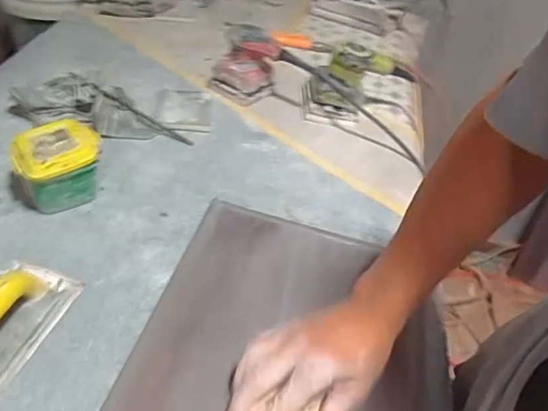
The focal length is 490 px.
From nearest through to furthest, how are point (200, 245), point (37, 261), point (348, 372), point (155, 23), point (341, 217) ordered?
point (348, 372) → point (37, 261) → point (200, 245) → point (341, 217) → point (155, 23)

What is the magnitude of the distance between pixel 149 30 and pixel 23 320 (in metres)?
0.82

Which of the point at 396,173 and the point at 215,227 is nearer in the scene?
the point at 215,227

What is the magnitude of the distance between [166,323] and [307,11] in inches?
44.99

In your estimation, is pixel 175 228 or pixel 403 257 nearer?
pixel 403 257

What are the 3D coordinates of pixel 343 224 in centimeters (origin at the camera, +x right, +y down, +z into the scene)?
(10.0, 2.7, 73.0)

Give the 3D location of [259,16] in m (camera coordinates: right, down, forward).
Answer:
(-0.041, -0.518, 1.322)

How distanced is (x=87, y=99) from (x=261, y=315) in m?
0.46

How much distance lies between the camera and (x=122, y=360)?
20.13 inches

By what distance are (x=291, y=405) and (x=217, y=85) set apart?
0.67m

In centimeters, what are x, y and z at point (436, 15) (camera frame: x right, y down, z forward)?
(43.9, -51.9, 134.2)

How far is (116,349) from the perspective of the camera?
51.9 cm

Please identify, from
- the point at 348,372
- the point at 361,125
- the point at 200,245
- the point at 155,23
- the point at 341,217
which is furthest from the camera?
the point at 155,23

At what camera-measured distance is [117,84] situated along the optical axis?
88.4 cm

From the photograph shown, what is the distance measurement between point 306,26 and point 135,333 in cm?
102.3

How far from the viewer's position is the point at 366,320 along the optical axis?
45.9 centimetres

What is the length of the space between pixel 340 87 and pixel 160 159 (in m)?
0.37

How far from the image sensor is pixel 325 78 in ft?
2.96

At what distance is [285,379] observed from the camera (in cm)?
45.3

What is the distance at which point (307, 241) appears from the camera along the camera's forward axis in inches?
26.57

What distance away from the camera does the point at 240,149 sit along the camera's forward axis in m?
0.83

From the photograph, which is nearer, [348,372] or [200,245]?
[348,372]

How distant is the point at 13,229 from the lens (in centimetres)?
62.5
